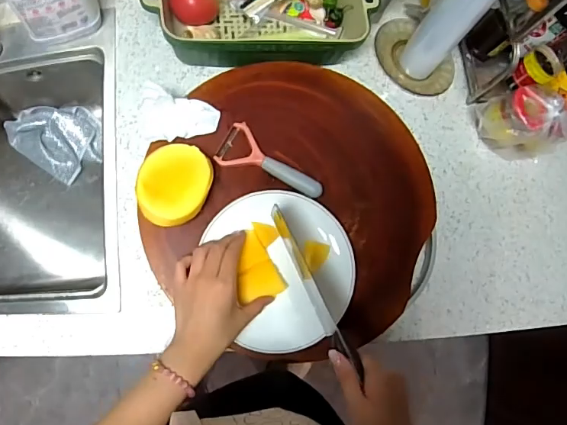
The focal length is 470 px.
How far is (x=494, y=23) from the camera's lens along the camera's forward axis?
0.644 meters

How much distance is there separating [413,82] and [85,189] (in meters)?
0.602

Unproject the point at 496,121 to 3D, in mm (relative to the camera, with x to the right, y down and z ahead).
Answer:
(340, -151, 678)

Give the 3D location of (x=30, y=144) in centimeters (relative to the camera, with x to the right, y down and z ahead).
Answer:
(-45.7, -14.1, 77.4)

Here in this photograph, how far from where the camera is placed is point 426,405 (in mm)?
1402

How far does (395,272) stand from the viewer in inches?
24.28

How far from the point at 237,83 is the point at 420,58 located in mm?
290

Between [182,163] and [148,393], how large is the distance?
0.848 ft

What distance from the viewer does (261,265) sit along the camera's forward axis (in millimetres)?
582

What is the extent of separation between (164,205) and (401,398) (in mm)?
331

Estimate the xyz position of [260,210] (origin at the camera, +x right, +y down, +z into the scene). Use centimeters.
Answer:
(-2.9, -0.2, 59.3)

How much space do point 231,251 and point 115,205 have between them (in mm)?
198

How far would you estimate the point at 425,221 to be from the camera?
25.30 inches

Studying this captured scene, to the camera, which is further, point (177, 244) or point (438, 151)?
point (438, 151)

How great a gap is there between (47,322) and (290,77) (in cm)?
47.4

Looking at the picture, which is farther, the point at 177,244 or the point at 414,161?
the point at 414,161

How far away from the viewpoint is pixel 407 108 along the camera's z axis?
2.336 ft

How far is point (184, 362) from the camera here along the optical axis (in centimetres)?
46.6

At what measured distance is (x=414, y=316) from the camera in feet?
2.166

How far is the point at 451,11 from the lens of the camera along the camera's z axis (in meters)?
0.564

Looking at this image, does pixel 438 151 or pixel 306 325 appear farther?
pixel 438 151
